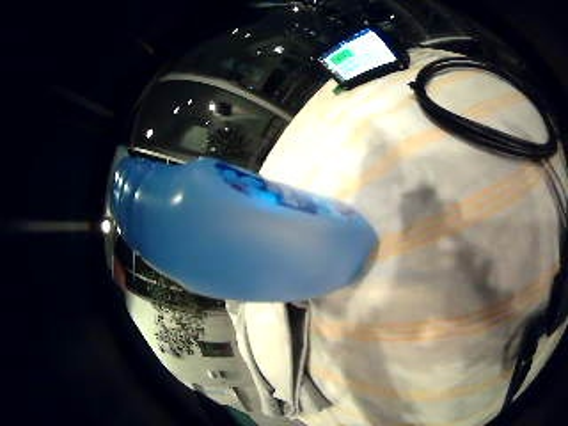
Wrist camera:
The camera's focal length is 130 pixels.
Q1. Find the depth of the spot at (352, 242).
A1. The spot at (352, 242) sits about 8.7 cm away.

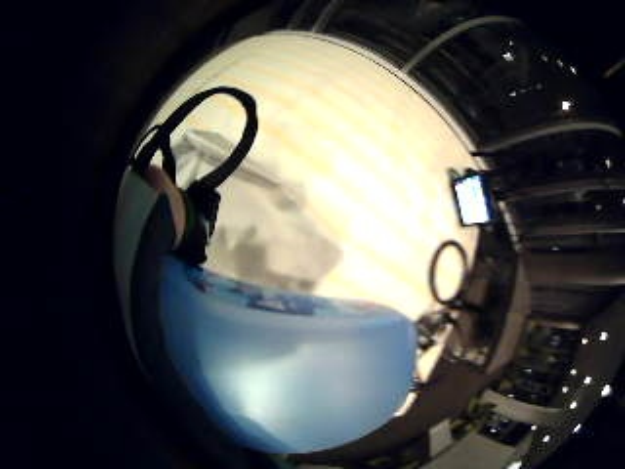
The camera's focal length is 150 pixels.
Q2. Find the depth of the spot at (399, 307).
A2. The spot at (399, 307) sits about 25.6 cm away.

